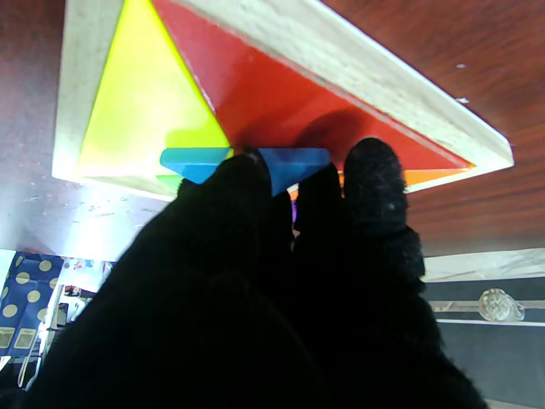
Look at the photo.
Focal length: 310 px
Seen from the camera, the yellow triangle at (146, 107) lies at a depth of 9.7 cm.
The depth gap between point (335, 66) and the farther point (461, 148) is 4.1 cm.
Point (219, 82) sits 8.7 cm from the camera.
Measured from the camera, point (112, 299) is 5.9 cm away.
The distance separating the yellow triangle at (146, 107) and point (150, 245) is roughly 5.0 cm.
